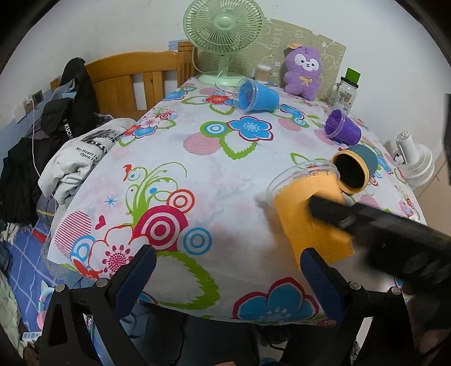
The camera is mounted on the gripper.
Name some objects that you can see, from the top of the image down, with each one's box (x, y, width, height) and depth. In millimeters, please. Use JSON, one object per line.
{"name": "wooden chair", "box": [86, 41, 110, 79], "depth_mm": 531}
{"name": "purple plush toy", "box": [284, 46, 39, 55], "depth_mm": 422}
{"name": "cotton swab container", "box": [254, 64, 18, 21], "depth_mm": 505}
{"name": "clear bottle", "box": [328, 68, 32, 47], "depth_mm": 424}
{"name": "blue cup", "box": [234, 78, 45, 36], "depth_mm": 322}
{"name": "purple cup", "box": [323, 108, 38, 38], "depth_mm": 276}
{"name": "blue cup", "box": [331, 144, 47, 50], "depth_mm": 216}

